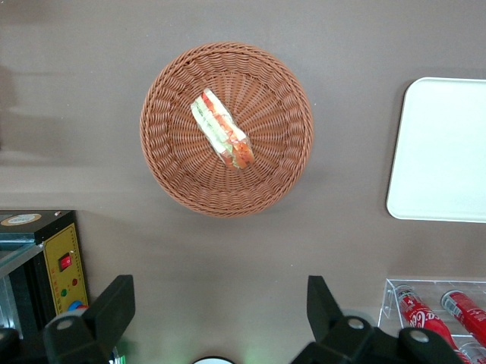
Sideways, where's the sandwich compared to the fingertips? Report lengths in inches. Tell me briefly.
Answer:
About 1.0 inches left, I think.
Sideways, where's the round reddish-brown wicker basket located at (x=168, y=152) compared to the fingertips? Report lengths in inches. Tell me briefly.
Answer:
About 5.0 inches left, I think.
Forward gap along the tool axis between gripper tips and the sandwich? Report lengths in inches. Tell me briefly.
Answer:
11.8 inches.
The round reddish-brown wicker basket - up or down from the gripper's centerline in the wrist image? Tell me briefly.
Answer:
Should be up.
